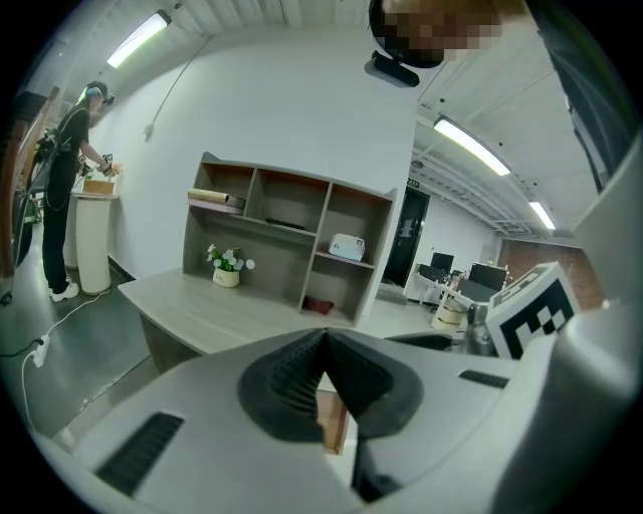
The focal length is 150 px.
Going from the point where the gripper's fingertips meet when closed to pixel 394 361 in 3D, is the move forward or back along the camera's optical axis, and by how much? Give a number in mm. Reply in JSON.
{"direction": "back", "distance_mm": 55}

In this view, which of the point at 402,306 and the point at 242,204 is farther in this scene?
the point at 402,306

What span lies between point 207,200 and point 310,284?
57.2cm

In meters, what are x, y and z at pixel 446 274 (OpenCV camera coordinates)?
(2.397, 0.356, 2.438)

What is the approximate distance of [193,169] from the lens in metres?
0.608

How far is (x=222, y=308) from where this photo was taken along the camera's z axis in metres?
0.462

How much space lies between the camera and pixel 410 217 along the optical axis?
3.596 metres

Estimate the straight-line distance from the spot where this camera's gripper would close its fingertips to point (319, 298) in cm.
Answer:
60.9

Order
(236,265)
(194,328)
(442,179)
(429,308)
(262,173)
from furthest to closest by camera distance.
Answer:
(429,308), (442,179), (236,265), (262,173), (194,328)

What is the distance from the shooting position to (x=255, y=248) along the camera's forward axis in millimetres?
672

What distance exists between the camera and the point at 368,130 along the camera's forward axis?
58.3cm

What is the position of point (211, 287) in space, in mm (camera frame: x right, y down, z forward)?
(-480, 136, 563)

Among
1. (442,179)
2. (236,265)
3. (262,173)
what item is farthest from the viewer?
(442,179)

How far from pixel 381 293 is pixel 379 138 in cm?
328.7

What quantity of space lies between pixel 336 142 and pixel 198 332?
0.883 metres

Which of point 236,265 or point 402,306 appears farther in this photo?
point 402,306

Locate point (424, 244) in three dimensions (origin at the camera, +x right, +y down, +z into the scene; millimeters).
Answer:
(2657, -308, 3507)

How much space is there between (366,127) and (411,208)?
146.35 inches

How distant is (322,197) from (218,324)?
615 mm

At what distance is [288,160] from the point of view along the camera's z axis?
0.609 meters

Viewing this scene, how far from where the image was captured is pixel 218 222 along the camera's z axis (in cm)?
65.1

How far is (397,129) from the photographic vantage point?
1.902ft

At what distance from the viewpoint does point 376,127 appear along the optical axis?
58.1cm

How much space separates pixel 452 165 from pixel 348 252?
3159 millimetres

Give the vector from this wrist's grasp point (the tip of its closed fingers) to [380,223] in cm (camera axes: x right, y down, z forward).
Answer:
(23.0, -18.9, 48.3)

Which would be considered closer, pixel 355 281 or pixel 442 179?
pixel 355 281

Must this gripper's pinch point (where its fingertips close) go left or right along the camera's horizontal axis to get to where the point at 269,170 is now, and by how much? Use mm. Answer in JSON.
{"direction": "left", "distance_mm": 209}
